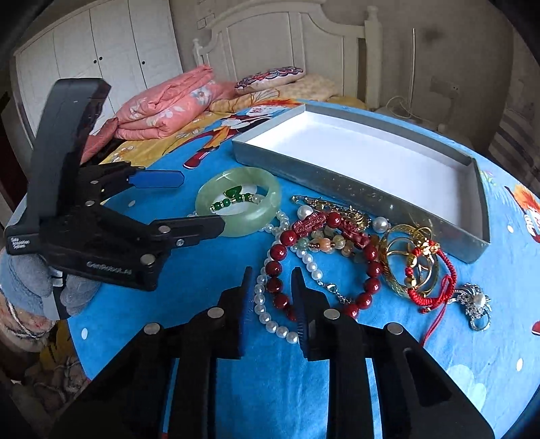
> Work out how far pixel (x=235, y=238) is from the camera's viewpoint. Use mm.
177
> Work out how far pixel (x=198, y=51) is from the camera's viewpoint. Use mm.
1294
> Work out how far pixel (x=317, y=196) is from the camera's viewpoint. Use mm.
198
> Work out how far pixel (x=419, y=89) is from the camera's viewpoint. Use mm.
647
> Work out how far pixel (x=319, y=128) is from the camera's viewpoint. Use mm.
302
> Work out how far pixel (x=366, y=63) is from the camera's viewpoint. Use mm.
732
